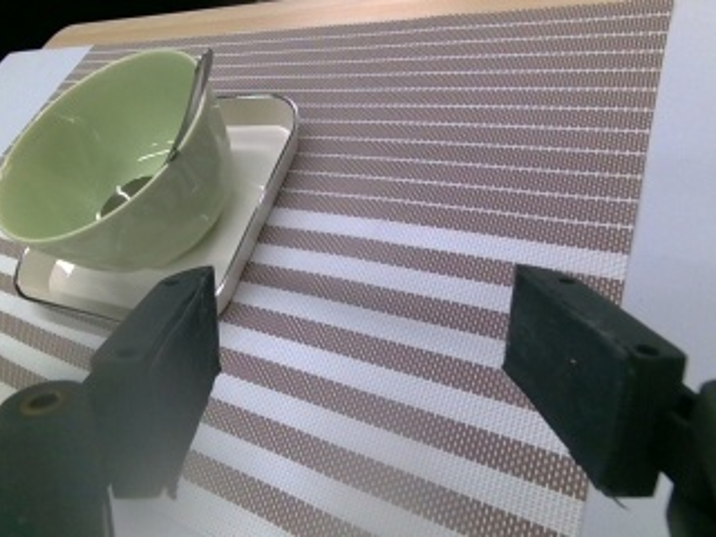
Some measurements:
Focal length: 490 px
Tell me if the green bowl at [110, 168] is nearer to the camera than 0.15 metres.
nope
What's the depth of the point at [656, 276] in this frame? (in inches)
It's 7.2 inches away.
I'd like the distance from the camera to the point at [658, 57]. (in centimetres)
It's about 23.5 centimetres away.
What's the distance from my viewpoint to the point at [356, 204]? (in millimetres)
Roughly 242 millimetres.
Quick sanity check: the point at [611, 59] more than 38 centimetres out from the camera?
nope
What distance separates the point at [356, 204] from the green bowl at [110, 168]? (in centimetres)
Around 15.1 centimetres, point to point.
